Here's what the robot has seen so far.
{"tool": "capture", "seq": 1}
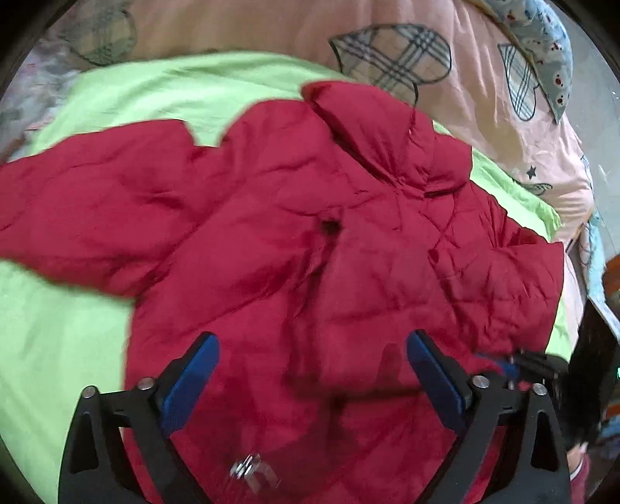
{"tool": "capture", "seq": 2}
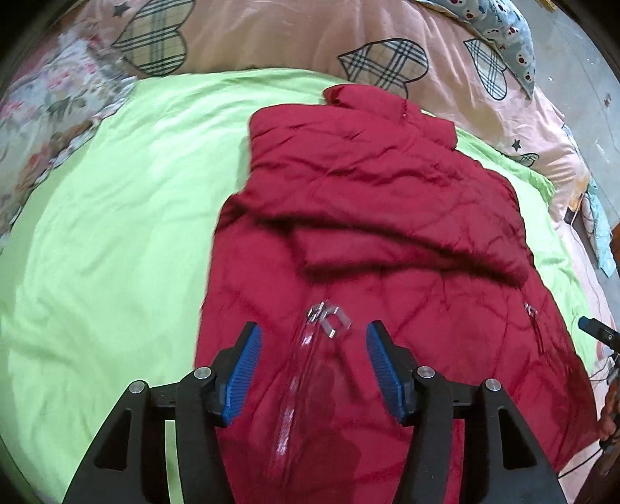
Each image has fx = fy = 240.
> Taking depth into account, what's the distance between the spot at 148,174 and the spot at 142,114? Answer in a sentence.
The segment joining the spot at 148,174 and the spot at 142,114 has a length of 5.4 inches.
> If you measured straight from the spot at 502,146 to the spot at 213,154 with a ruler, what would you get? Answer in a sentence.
The spot at 502,146 and the spot at 213,154 are 25.4 inches apart.
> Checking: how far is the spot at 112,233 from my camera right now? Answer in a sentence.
Judging by eye, the spot at 112,233 is 7.0 inches from the camera.
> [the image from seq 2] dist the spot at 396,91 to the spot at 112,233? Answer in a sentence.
The actual distance between the spot at 396,91 and the spot at 112,233 is close to 20.4 inches.
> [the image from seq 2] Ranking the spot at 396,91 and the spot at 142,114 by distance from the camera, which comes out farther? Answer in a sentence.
Between the spot at 142,114 and the spot at 396,91, the one that lies farther from the camera is the spot at 396,91.
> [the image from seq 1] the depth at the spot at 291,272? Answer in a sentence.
The estimated depth of the spot at 291,272 from the camera is 6.5 inches.
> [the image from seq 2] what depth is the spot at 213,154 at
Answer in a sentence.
The estimated depth of the spot at 213,154 from the camera is 9.7 inches.
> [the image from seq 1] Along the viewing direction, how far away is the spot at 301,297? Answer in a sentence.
The spot at 301,297 has a depth from the camera of 6.5 inches.
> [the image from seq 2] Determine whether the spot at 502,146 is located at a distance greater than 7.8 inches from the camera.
Yes
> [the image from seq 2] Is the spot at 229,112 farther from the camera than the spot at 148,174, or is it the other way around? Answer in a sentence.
Between the spot at 229,112 and the spot at 148,174, the object deeper in the scene is the spot at 229,112.
